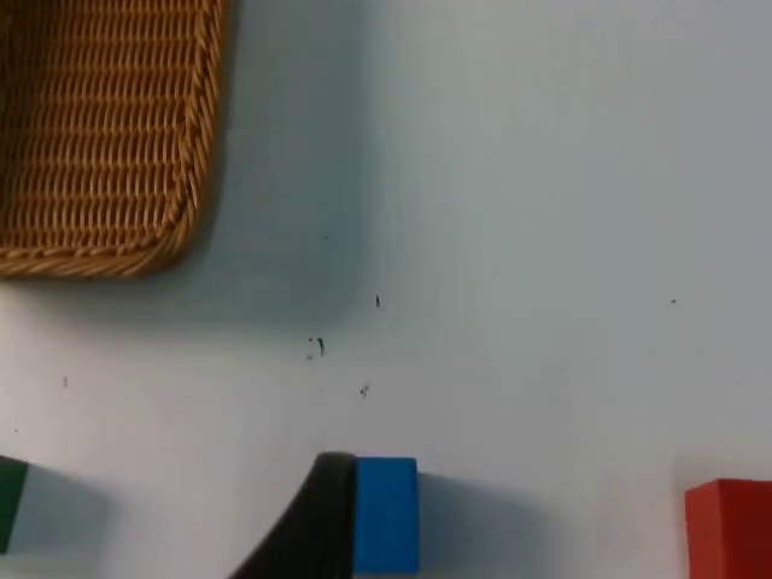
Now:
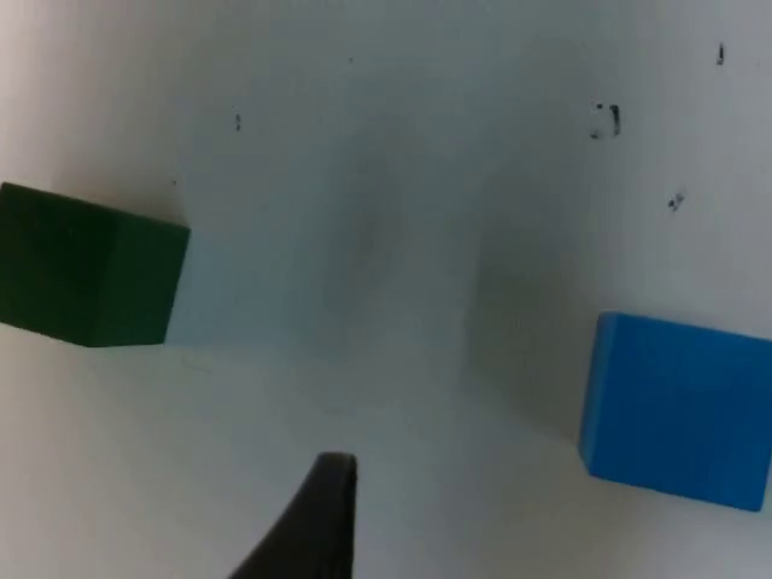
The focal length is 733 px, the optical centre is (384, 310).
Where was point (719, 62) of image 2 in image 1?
[377, 305]
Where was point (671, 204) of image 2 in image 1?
[361, 392]
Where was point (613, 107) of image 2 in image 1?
[318, 339]
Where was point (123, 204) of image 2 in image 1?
out of view
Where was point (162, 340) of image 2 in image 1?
[5, 552]
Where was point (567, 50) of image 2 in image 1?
[285, 308]
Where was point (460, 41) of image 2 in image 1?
[217, 310]
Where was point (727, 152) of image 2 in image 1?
[390, 356]
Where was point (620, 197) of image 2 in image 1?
[330, 393]
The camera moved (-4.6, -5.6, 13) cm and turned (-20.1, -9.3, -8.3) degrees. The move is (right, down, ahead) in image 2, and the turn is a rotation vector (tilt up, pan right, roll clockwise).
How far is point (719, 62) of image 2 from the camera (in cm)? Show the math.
In image 1: (377, 305)
Lens distortion: small
Without the rotation = (377, 305) rotated by (20.1, 9.3, 8.3) degrees = (522, 43)
Parallax in x = 522 − 719 = -197 px
Pixels from centre = 522 − 384 = 138 px
Depth = (focal length × move right − pixels from centre × move ahead) ÷ parallax = (733 × (-4.6) − 138 × 13) ÷ (-197) = (-3371.8 − 1794) ÷ (-197) = -5165.8 ÷ (-197) = 26.2 cm
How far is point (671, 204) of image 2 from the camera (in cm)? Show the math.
In image 1: (361, 392)
Lens distortion: small
Without the rotation = (361, 392) rotated by (20.1, 9.3, 8.3) degrees = (489, 136)
Parallax in x = 489 − 671 = -182 px
Pixels from centre = 489 − 384 = 105 px
Depth = (focal length × move right − pixels from centre × move ahead) ÷ parallax = (733 × (-4.6) − 105 × 13) ÷ (-182) = (-3371.8 − 1365) ÷ (-182) = -4736.8 ÷ (-182) = 26.0 cm
